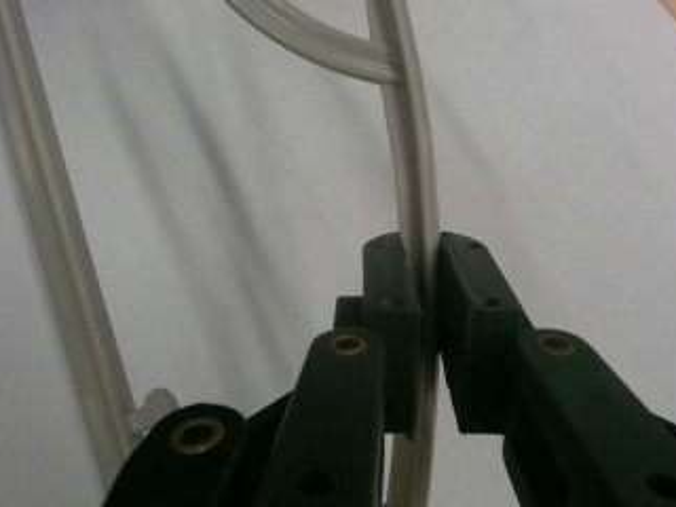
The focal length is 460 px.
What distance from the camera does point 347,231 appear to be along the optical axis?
228mm

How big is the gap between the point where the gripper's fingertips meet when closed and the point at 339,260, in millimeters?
112

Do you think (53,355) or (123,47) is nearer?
(53,355)

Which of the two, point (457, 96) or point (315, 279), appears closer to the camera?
point (315, 279)

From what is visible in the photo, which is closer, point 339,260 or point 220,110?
point 339,260

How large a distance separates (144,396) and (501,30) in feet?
0.985

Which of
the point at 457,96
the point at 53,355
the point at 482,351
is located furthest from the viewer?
the point at 457,96

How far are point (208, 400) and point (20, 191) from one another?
0.415 feet

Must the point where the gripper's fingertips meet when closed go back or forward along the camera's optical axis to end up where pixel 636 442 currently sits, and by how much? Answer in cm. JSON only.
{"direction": "back", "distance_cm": 6.0}

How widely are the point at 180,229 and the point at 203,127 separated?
58 millimetres

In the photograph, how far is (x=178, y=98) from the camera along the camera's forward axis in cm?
24.5

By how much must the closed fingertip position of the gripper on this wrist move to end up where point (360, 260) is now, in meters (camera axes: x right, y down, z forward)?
(-0.007, -0.003, 0.112)

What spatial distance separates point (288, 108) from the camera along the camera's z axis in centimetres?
25.2

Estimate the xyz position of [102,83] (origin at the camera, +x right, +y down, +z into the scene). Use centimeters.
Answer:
(-11.9, -8.6, 24.3)

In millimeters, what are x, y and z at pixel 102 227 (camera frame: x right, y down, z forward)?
(-104, -12, 214)

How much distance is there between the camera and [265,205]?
0.228 meters

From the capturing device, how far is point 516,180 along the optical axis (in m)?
0.253

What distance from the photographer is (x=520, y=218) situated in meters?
0.244

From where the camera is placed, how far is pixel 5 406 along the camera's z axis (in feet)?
0.595

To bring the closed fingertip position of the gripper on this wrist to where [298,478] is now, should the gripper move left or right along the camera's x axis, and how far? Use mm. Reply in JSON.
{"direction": "left", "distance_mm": 23}

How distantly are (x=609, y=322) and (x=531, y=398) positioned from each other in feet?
0.647

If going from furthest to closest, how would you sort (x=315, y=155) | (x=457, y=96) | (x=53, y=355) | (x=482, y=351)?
(x=457, y=96), (x=315, y=155), (x=53, y=355), (x=482, y=351)

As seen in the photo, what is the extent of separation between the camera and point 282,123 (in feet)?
0.813

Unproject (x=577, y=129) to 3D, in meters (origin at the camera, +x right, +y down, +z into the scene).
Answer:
(0.150, -0.077, 0.274)

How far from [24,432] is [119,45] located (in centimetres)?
19.2

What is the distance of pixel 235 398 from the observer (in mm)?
192

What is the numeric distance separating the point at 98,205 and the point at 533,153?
23.2cm
